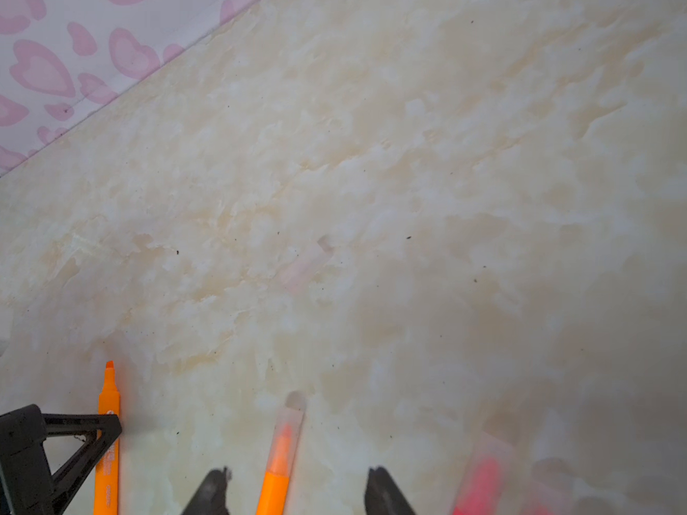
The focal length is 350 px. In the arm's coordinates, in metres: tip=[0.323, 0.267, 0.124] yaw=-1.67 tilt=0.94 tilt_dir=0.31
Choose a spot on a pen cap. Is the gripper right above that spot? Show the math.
Pen cap: at (291, 415)
Where the gripper would land: (390, 461)
Error right in the image: about -0.060 m
Error up in the image: about 0.023 m
Image right, in the arm's axes = (cos(yaw), sin(yaw)) = (cos(-1.67), sin(-1.67)) = (-0.099, -0.995)
Image up, in the arm's axes = (-sin(yaw), cos(yaw)) = (0.995, -0.099)
Move = error right * image right + error up * image up = -0.060 * (-0.099, -0.995) + 0.023 * (0.995, -0.099) = (0.029, 0.057) m
Goal = tip + move = (0.323, 0.267) + (0.029, 0.057) = (0.352, 0.324) m
Distance to move = sqrt(0.029^2 + 0.057^2) = 0.064 m
Lined up (within 0.02 m)? 0.064 >= 0.02, so no
